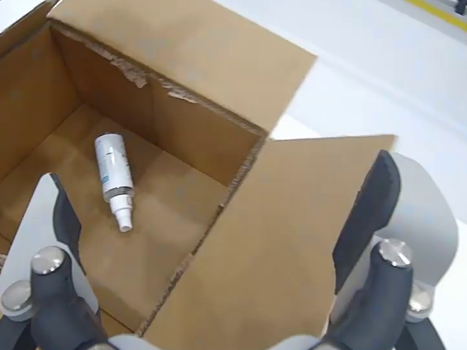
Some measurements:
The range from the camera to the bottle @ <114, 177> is 38.9 centimetres.
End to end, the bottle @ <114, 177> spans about 13.1 centimetres.
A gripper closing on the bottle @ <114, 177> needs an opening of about 3.9 centimetres.
